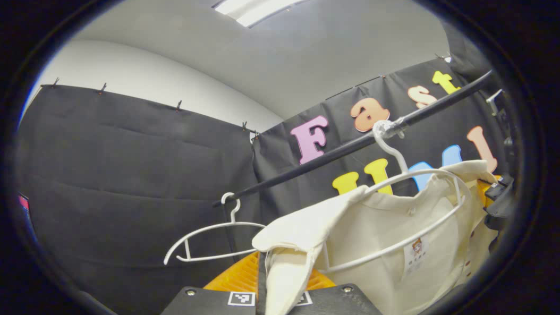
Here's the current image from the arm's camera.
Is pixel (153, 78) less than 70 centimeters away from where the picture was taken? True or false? false
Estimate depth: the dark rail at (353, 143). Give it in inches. It's roughly 11 inches from the lens.
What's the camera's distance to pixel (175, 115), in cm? Roughly 107 centimeters.
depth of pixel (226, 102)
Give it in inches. Around 84 inches.
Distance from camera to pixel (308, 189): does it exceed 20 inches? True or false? true
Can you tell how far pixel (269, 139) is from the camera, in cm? Looks like 145 centimeters.
